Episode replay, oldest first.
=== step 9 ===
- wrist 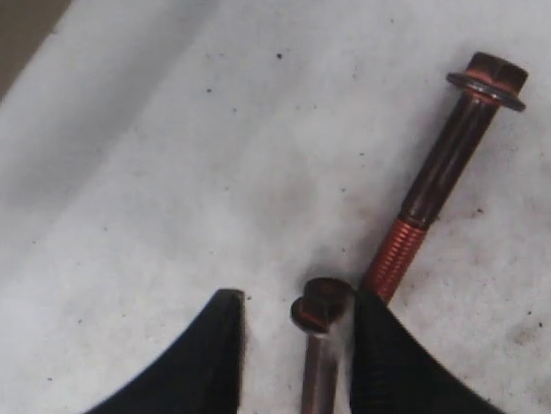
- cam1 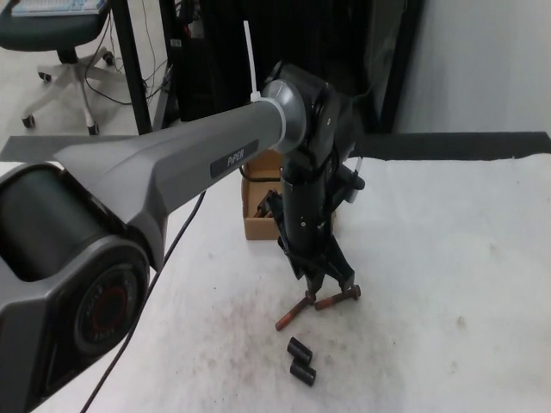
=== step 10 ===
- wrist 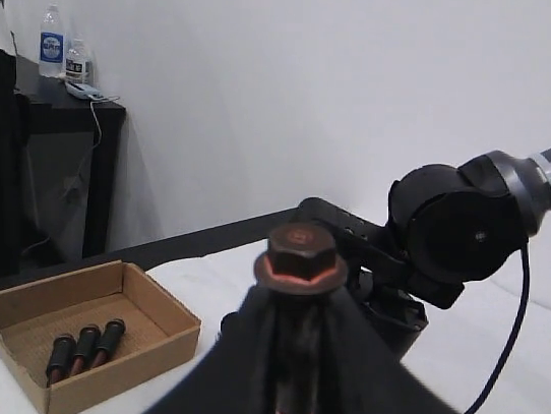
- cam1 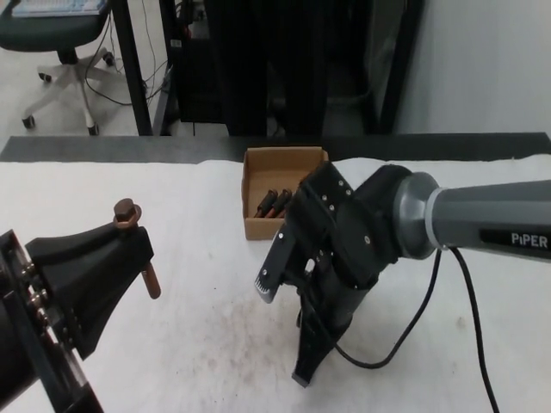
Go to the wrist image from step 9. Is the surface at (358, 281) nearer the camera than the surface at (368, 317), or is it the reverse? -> the surface at (368, 317)
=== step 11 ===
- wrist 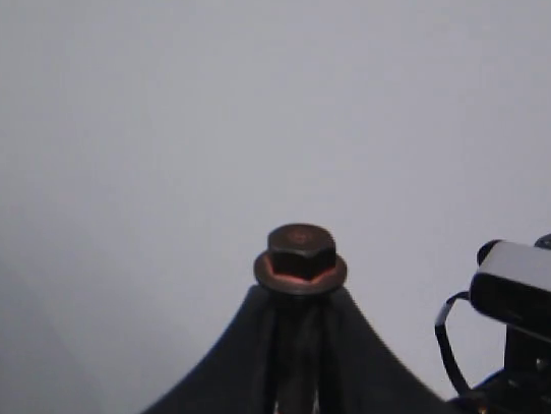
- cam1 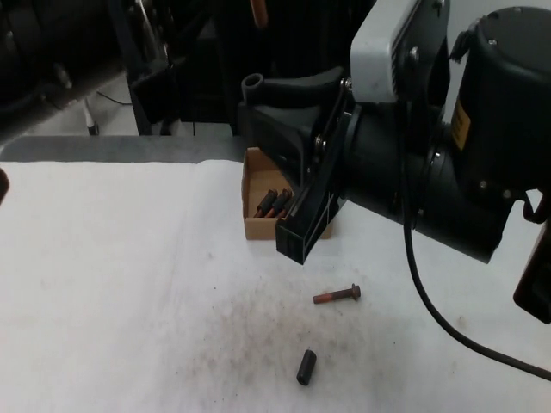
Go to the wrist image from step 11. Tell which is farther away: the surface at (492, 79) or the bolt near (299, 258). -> the surface at (492, 79)
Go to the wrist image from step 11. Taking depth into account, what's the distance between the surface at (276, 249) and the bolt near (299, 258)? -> 0.5 cm
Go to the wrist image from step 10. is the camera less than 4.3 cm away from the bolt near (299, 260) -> nope
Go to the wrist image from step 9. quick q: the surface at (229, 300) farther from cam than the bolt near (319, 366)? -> nope
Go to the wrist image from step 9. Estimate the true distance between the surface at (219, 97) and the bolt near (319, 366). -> 8.0 cm
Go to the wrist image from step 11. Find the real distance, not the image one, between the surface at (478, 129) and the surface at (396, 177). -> 9.3 cm
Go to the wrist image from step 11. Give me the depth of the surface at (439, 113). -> 49.2 cm
